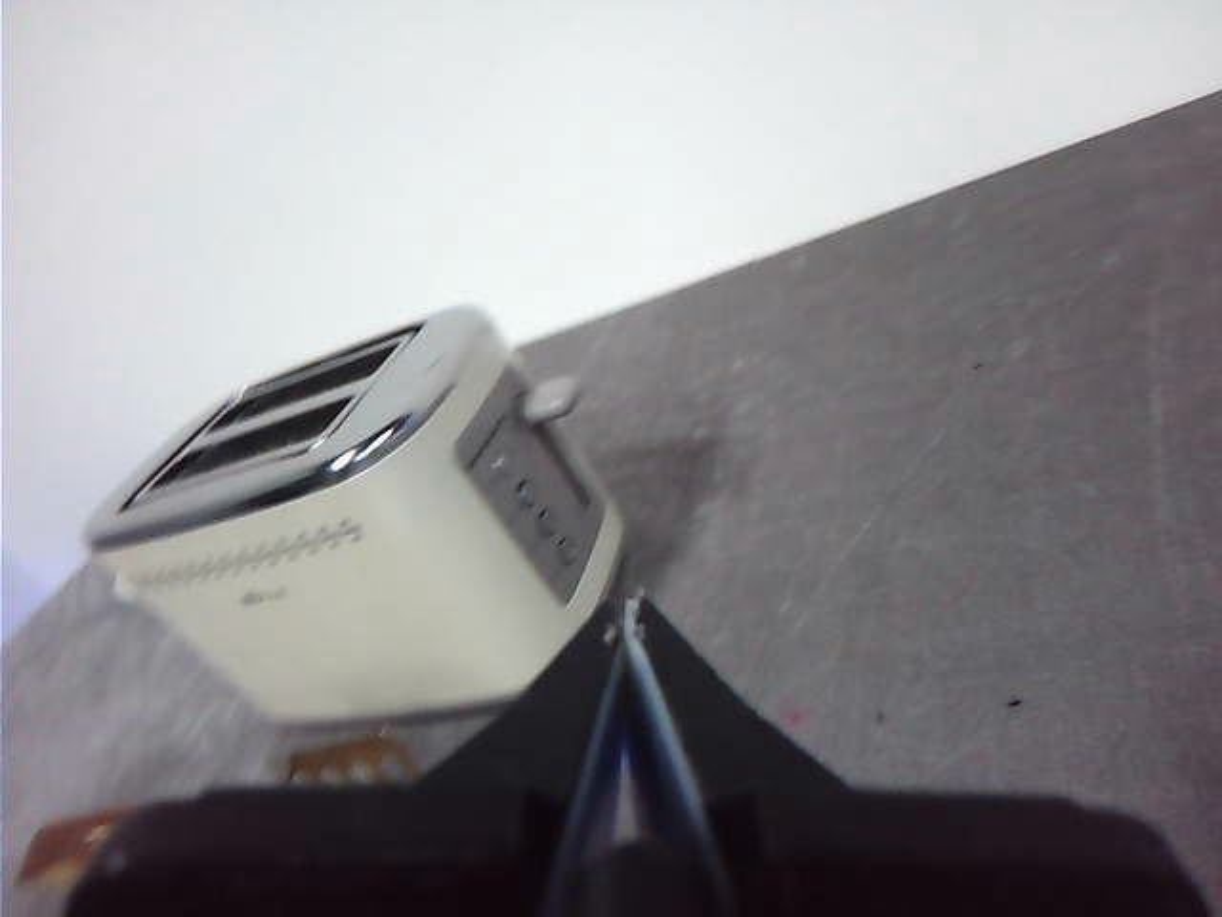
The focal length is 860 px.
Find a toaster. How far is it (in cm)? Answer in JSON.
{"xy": [375, 535], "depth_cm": 38.8}
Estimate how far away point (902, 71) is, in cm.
66.8
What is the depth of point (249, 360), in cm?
101.5
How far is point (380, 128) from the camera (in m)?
0.80
